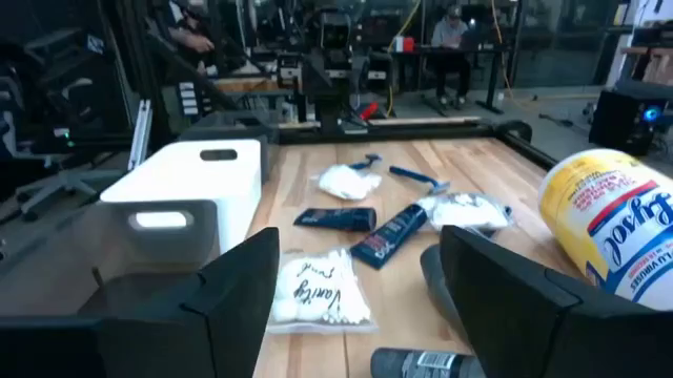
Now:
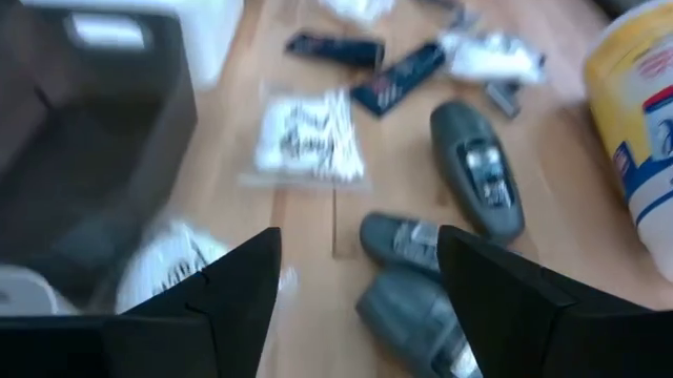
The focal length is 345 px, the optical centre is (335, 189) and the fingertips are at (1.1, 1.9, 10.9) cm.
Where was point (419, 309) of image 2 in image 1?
out of view
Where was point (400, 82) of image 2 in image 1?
[391, 238]
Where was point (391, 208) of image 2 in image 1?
[398, 345]
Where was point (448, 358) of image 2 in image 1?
out of view
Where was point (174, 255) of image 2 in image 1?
out of view
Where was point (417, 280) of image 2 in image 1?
out of view
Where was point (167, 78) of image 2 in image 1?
[203, 249]
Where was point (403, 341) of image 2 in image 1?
out of view
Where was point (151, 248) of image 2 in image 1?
out of view
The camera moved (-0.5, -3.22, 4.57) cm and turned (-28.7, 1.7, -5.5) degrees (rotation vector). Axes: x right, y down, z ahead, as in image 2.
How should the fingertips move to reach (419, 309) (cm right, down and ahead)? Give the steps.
In image 1: out of view, so can't triangulate
Depth by eye ≈ 17.3 cm
Right of the camera = (x − centre x) × depth ÷ focal length = (419 − 335) × 17.3 ÷ 345 = 4.2 cm
Down from the camera = (y − centre y) × depth ÷ focal length = (309 − 189) × 17.3 ÷ 345 = 6.0 cm
Offset = (right, down, depth) − fingertips = (4.2, 6.0, 17.3) − (1.1, 1.9, 10.9) = (3.1, 4.1, 6.4) cm
If I closed now, would that point be between the fingertips? no
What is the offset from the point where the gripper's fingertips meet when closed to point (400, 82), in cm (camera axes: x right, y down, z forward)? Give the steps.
In image 1: (391, 238)
Lens distortion: small
Without the rotation = (391, 238) rotated by (28.7, -1.7, 5.5) degrees = (387, 65)
Parallax in y = 65 − 82 = -17 px
Pixels from centre = 65 − 189 = -124 px
Depth = (focal length × move down − pixels from centre × move ahead) ÷ parallax = (345 × (-3.22) − (-124) × 4.57) ÷ (-17) = (-1110.9 − (-566.68)) ÷ (-17) = -544.22 ÷ (-17) = 32.0 cm
Right of the camera = (x − centre x) × depth ÷ focal length = (400 − 335) × 32.0 ÷ 345 = 6.0 cm
Down from the camera = (y − centre y) × depth ÷ focal length = (82 − 189) × 32.0 ÷ 345 = -9.9 cm
Offset = (right, down, depth) − fingertips = (6.0, -9.9, 32.0) − (1.1, 1.9, 10.9) = (4.9, -11.8, 21.1) cm
If I closed now, would that point be between the fingertips? no
